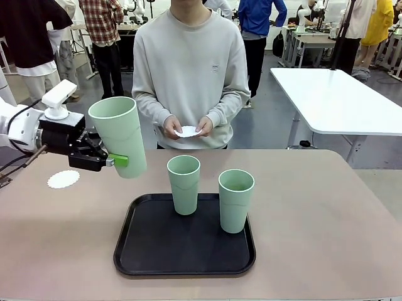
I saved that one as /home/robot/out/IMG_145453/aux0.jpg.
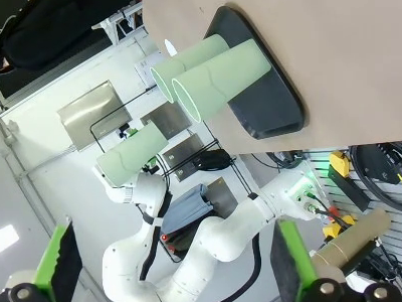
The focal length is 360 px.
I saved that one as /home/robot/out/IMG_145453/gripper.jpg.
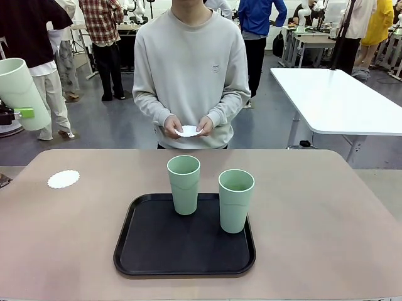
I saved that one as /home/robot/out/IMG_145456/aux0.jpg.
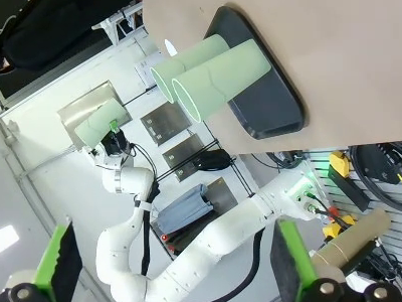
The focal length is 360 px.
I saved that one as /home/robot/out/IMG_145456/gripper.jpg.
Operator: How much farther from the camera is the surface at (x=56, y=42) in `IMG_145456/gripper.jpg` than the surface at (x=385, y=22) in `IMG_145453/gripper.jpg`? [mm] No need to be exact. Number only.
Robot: 2124
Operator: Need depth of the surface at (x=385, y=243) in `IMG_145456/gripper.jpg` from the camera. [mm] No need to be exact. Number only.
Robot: 891
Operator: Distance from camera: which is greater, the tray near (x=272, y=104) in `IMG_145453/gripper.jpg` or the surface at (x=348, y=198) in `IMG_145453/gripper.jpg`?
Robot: surface at (x=348, y=198) in `IMG_145453/gripper.jpg`
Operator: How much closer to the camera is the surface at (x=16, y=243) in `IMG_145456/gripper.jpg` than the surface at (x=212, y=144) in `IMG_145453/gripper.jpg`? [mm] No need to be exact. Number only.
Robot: 1498
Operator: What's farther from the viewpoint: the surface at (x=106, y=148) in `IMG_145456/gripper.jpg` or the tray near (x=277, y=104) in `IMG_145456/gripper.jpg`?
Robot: surface at (x=106, y=148) in `IMG_145456/gripper.jpg`
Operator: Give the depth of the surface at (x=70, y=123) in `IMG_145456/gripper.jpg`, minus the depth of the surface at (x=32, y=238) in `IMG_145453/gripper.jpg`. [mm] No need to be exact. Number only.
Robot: 1051
